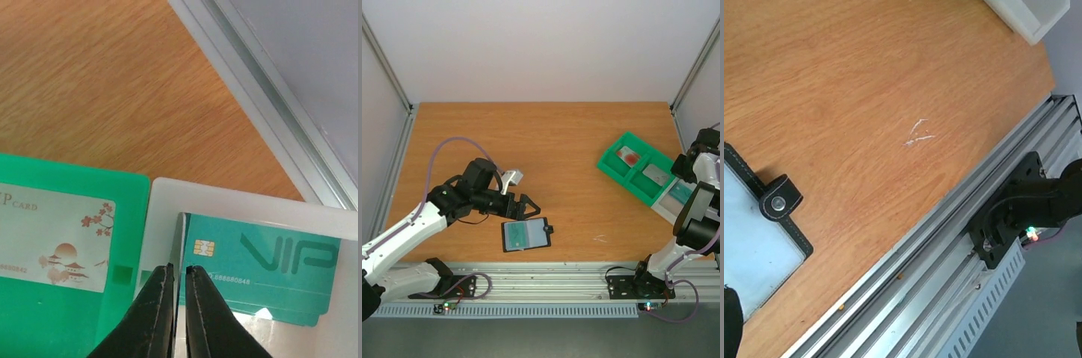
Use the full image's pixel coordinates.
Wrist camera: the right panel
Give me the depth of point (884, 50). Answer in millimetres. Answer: The depth is 354 mm.
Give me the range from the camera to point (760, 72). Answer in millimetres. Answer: Estimated at 267 mm.
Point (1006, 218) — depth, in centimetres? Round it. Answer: Looks like 45 cm.
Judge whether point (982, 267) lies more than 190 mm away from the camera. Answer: Yes.
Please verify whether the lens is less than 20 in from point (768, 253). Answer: Yes.
